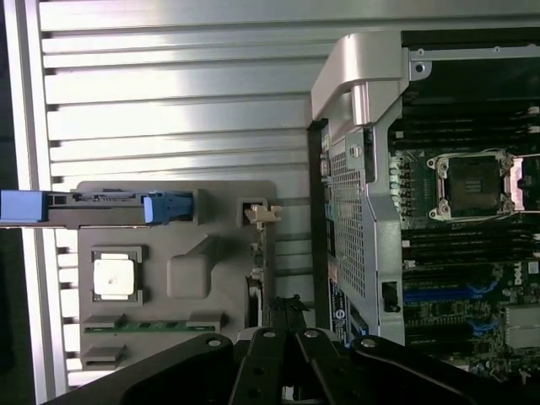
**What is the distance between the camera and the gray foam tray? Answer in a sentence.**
Seen from the camera, the gray foam tray lies at a depth of 373 millimeters.

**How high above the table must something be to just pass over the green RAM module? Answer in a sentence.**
Measured up from the table, the highest point of the green RAM module is at 32 millimeters.

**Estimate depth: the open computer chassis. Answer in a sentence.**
The camera is separated from the open computer chassis by 359 millimeters.

